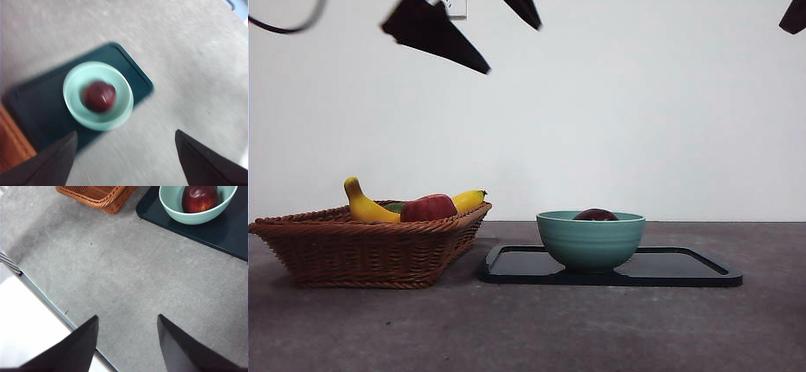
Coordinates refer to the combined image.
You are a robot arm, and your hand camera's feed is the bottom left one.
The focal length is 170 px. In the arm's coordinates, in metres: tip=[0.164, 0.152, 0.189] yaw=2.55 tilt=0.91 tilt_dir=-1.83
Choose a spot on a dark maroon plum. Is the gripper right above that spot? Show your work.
Dark maroon plum: at (200, 198)
Spot straight below the gripper: (168, 345)
Error right in the picture ≈ 0.080 m
Error up in the picture ≈ 0.213 m
Picture right, in the arm's axes = (cos(yaw), sin(yaw)) = (cos(2.55), sin(2.55)) = (-0.830, 0.558)
Picture up, in the arm's axes = (-sin(yaw), cos(yaw)) = (-0.558, -0.830)
Move = error right * picture right + error up * picture up = 0.080 * (-0.830, 0.558) + 0.213 * (-0.558, -0.830) = (-0.185, -0.132) m
Goal = tip + move = (0.164, 0.152) + (-0.185, -0.132) = (-0.021, 0.020) m
Distance to move = sqrt((-0.185)^2 + (-0.132)^2) = 0.227 m
Lined up (within 0.02 m)? 0.227 >= 0.02, so no
